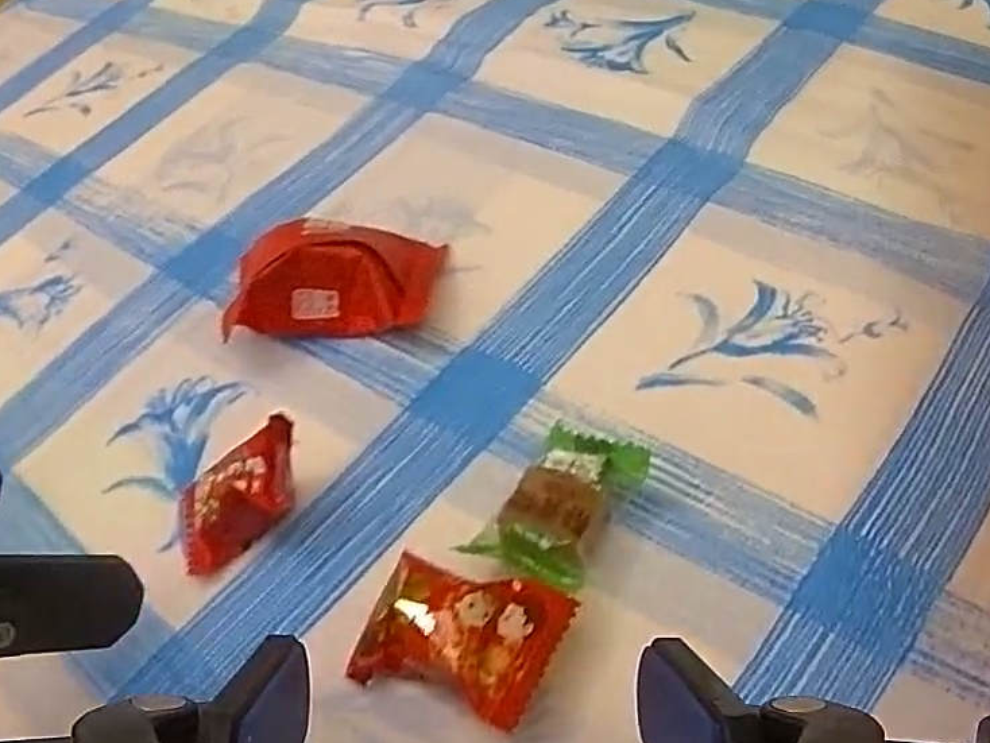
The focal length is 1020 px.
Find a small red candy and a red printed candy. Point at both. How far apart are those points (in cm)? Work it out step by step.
Small red candy: at (239, 498), depth ≈ 24.6 cm
Red printed candy: at (466, 618), depth ≈ 20.7 cm
Offset in the image plane ≈ 6.0 cm
Depth offset = 24.6 - 20.7 = 3.9 cm
Straight-line distance = sqrt(offset in the image plane^2 + depth offset^2) = sqrt(6.0^2 + 3.9^2) = 7.2 cm
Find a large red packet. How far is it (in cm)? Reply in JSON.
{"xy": [331, 293], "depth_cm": 29.1}
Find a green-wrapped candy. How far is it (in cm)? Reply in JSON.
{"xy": [557, 509], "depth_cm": 22.6}
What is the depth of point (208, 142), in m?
0.388
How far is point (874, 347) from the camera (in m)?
0.254
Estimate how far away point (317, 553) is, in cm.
24.9
